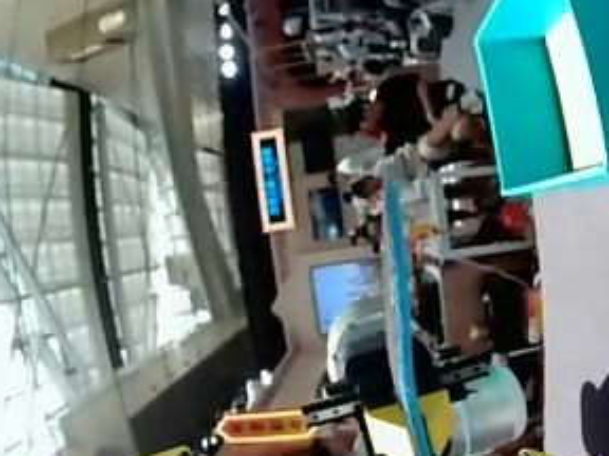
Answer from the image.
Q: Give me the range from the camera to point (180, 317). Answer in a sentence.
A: From where the picture was taken, point (180, 317) is about 6.61 meters away.
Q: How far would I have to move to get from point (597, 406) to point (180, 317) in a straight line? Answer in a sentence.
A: The direct distance between point (597, 406) and point (180, 317) works out to 6.54 meters.
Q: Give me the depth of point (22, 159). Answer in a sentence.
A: Point (22, 159) is at a depth of 4.73 meters.
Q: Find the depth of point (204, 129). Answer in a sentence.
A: Point (204, 129) has a depth from the camera of 7.02 meters.
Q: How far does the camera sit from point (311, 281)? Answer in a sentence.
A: From the lens, point (311, 281) is about 7.34 meters away.
